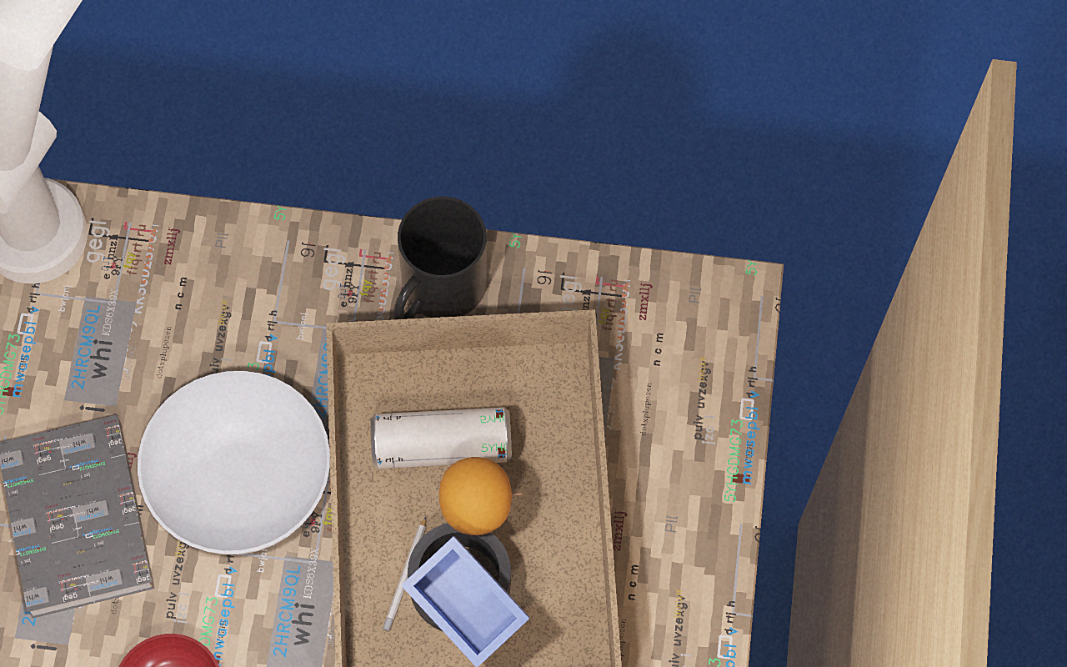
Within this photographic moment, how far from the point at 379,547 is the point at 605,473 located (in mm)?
232

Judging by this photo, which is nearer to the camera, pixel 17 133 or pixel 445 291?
pixel 17 133

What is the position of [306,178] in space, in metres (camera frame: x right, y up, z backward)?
(-0.332, 0.226, -3.343)

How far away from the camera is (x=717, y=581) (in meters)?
2.19

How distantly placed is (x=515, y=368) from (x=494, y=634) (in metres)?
0.29

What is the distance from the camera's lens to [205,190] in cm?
333.4

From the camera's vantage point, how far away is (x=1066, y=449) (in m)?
3.21

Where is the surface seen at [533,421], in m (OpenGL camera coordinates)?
(0.000, -0.086, -2.248)

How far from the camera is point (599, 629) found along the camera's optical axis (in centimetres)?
217.3

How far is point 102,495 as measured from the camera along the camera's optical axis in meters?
2.19

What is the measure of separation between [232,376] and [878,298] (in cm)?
133.6

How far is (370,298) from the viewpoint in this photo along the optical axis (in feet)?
7.53

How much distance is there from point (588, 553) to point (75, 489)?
1.628 feet

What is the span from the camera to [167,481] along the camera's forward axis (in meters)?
2.20

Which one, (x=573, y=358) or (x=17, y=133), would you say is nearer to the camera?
(x=17, y=133)

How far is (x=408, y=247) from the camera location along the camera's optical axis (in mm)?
2275

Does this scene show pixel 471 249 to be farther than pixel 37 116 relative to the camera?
Yes

